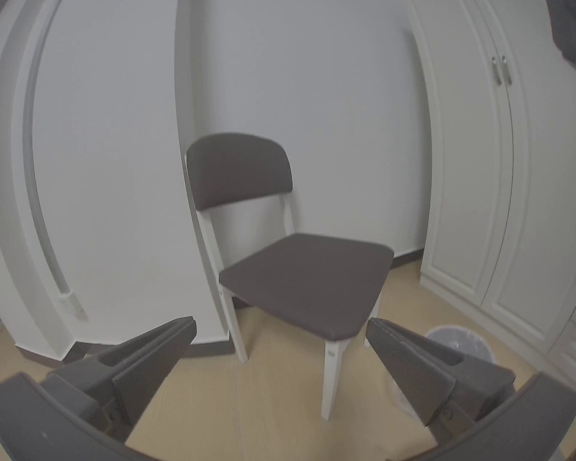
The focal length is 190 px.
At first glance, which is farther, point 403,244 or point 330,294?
point 403,244

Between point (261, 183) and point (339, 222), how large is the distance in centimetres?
52.7

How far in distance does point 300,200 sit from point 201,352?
78.9 cm

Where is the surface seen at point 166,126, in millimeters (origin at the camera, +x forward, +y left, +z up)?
(406, 325, 281)

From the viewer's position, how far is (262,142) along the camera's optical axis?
577 mm

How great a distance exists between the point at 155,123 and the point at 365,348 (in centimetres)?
104.4

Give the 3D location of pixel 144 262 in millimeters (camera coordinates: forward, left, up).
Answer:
(495, 453, -101)

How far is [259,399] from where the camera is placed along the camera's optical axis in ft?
1.597

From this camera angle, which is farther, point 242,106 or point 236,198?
point 242,106

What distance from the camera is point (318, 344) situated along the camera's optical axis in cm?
69.9

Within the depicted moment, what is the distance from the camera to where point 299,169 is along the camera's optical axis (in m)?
0.821

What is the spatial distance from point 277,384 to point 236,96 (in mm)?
1116

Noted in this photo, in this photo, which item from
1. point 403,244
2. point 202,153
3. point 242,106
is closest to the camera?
point 202,153

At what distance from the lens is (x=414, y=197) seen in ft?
3.416

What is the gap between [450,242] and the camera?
74.0 cm

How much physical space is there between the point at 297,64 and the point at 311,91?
14.7 centimetres

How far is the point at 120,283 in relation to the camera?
49.3 centimetres

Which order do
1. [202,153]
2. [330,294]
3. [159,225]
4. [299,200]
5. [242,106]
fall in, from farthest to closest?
[299,200], [242,106], [159,225], [202,153], [330,294]

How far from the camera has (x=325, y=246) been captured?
1.903 feet

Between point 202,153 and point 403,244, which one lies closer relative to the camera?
point 202,153

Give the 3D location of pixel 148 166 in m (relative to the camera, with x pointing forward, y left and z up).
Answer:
(0.424, 0.382, 0.178)

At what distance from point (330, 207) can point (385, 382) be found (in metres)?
0.772

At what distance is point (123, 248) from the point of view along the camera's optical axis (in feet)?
1.528
